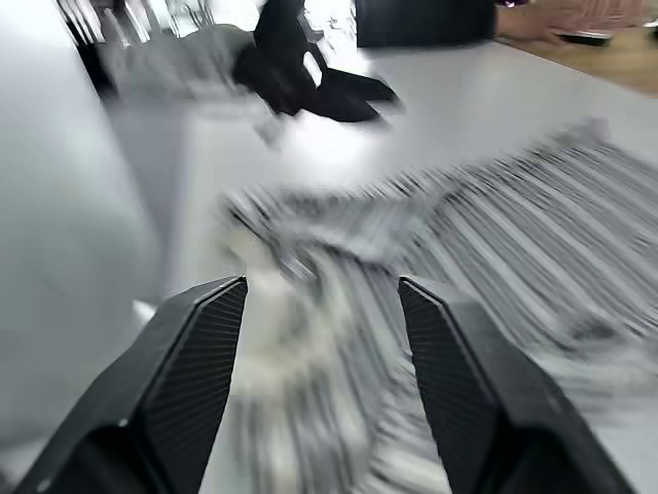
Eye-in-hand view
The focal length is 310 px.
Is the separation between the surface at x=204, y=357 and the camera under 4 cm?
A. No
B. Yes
A. No
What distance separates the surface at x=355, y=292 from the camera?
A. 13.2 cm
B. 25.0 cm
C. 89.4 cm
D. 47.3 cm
B. 25.0 cm
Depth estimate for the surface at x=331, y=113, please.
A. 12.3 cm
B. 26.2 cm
B. 26.2 cm
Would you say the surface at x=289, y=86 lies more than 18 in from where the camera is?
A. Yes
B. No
B. No
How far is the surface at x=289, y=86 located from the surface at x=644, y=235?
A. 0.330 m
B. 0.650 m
A. 0.330 m
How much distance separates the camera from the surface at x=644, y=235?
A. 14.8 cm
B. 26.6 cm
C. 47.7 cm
B. 26.6 cm
